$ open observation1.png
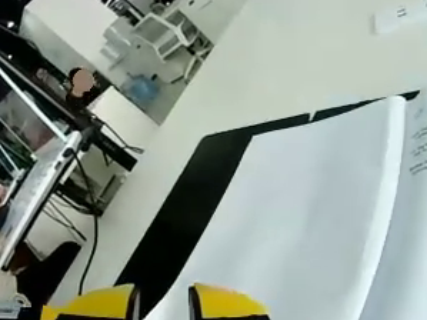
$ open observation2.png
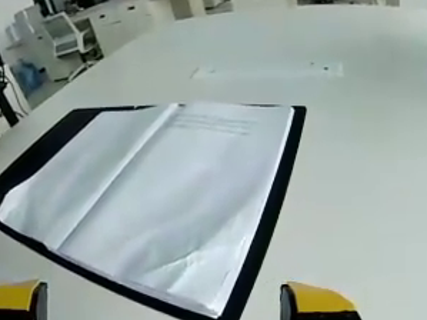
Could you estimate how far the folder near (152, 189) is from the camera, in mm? Roughly 330 millimetres.
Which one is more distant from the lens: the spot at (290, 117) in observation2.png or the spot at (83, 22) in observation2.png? The spot at (83, 22) in observation2.png is further away.
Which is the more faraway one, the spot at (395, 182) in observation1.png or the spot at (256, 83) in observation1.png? The more distant is the spot at (256, 83) in observation1.png.
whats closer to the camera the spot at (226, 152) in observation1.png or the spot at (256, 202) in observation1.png That would be the spot at (256, 202) in observation1.png.
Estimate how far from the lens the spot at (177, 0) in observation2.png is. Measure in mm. I'd estimate 2944 millimetres.
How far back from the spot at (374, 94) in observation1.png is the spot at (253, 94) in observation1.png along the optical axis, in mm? 173 millimetres, approximately.
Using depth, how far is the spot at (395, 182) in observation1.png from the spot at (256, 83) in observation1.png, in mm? Around 298 millimetres, point to point.
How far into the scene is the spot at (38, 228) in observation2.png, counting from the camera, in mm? I'd estimate 318 millimetres.
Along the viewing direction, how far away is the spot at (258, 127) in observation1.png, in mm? It's about 354 millimetres away.
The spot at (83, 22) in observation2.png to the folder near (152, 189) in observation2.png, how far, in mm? Somewhere around 3465 millimetres.
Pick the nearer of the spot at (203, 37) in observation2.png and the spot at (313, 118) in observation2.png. The spot at (313, 118) in observation2.png, by the look of it.
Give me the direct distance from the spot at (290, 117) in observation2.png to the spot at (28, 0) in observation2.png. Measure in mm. That's roughly 4984 millimetres.
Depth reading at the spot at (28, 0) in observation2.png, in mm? The depth is 3586 millimetres.
